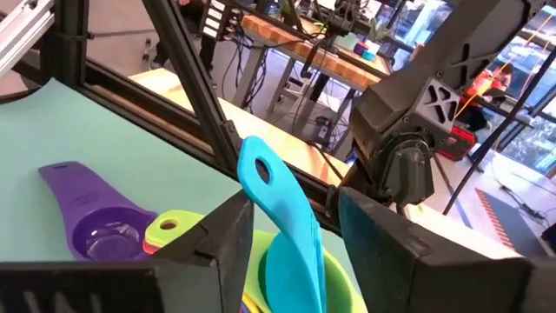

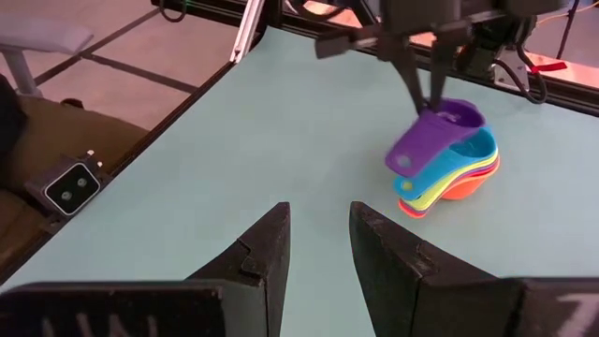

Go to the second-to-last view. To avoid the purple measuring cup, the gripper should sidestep right.
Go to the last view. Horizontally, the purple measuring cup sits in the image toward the right.
